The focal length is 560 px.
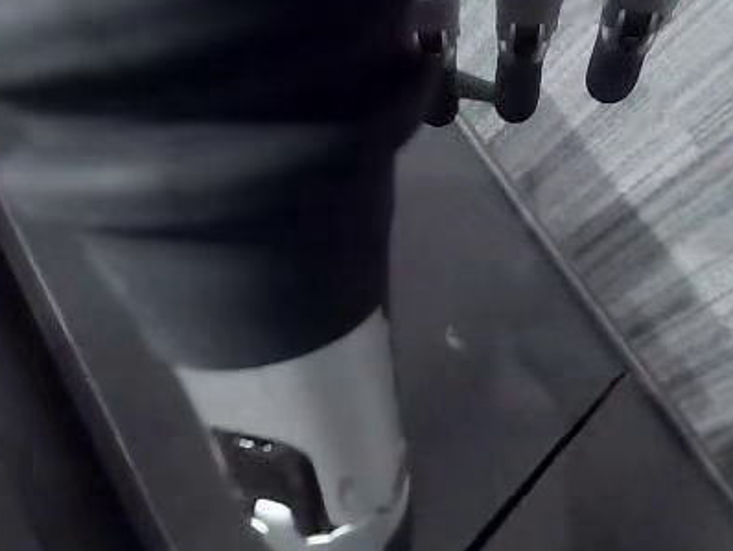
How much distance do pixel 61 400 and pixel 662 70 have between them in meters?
0.60

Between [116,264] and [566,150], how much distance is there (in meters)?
0.64

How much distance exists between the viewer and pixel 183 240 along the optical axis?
0.233ft

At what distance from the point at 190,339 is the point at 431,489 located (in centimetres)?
17.1

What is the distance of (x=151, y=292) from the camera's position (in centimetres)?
7.4

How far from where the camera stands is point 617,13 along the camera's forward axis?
13.2 centimetres

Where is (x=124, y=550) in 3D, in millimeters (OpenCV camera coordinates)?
(-61, 70, 154)

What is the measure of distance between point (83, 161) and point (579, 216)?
2.120 feet

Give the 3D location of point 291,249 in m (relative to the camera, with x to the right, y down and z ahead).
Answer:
(-0.009, -0.003, 0.074)

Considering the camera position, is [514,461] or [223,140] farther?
[514,461]

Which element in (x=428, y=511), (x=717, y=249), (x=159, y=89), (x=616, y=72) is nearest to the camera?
(x=159, y=89)

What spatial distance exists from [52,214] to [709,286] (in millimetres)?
630

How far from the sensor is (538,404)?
0.30 m

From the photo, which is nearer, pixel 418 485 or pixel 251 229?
pixel 251 229

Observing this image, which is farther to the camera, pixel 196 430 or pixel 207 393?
pixel 196 430

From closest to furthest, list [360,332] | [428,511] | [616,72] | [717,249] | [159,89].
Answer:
[159,89] → [360,332] → [616,72] → [428,511] → [717,249]

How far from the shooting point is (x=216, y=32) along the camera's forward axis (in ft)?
0.21

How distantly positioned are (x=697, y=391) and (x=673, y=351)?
0.166 ft

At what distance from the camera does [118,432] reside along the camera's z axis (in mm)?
169

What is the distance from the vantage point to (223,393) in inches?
3.27

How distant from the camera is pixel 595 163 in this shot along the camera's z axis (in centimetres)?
61.3

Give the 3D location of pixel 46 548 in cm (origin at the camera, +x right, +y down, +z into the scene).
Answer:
(-7.5, 6.4, 14.4)

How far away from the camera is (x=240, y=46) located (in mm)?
67
